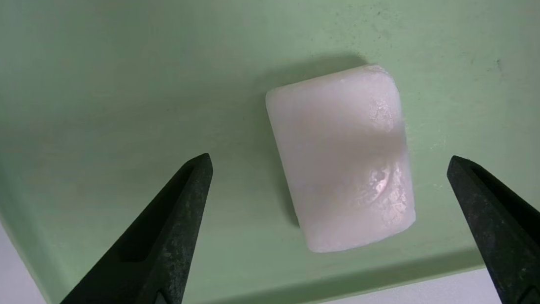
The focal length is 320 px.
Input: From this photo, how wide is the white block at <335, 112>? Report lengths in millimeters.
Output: around 59 mm
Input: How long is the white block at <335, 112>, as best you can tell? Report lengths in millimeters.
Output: around 85 mm
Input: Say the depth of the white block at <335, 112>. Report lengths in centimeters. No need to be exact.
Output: around 14 cm
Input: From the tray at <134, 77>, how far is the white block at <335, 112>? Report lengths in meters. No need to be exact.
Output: around 0.10 m
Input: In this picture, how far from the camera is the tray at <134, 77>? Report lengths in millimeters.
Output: around 158 mm
